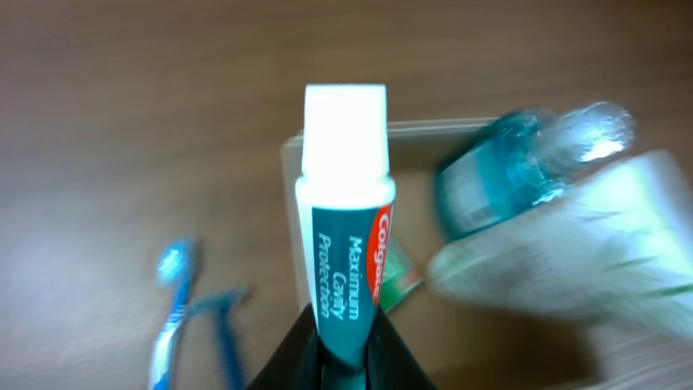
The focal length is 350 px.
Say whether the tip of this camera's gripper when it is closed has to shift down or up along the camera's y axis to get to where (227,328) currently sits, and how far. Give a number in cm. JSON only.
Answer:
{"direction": "down", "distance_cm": 7.4}

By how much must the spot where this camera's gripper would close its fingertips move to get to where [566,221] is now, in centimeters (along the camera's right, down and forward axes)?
(11.4, -2.1, 8.4)

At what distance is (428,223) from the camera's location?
1.062ft

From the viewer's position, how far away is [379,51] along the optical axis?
36.0cm

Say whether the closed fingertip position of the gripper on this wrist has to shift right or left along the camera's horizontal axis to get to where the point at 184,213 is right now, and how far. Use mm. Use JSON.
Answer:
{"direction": "left", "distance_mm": 138}

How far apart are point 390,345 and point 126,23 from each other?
393 millimetres

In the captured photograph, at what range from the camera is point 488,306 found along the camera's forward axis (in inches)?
12.38

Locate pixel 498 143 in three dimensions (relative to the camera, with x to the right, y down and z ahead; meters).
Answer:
(0.106, -0.037, 0.245)

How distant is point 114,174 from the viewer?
29.8 cm

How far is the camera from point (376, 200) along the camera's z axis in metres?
0.06

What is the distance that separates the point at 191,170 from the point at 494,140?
249mm

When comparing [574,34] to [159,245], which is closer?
[159,245]

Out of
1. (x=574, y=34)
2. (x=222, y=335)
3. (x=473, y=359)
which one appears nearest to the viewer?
(x=222, y=335)

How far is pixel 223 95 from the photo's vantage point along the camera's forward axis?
0.33 m

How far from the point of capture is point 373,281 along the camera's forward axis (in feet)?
0.23

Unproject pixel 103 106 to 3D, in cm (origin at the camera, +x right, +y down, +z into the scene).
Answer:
(-21.8, -8.0, 31.0)

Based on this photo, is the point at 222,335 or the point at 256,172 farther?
the point at 256,172

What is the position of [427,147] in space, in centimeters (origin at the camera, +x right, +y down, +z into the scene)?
(6.5, -3.9, 28.9)

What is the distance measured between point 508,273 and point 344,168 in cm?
20.3

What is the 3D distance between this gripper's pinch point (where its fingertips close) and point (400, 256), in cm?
22.1

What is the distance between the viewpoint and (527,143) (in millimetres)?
229

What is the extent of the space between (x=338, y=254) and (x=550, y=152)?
0.20 meters

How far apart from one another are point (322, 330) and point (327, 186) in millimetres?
34

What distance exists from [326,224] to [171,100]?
0.32 meters

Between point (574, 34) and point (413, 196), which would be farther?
point (574, 34)

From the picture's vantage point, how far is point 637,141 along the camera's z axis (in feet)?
1.24

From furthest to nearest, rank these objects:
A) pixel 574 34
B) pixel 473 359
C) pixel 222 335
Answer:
1. pixel 574 34
2. pixel 473 359
3. pixel 222 335
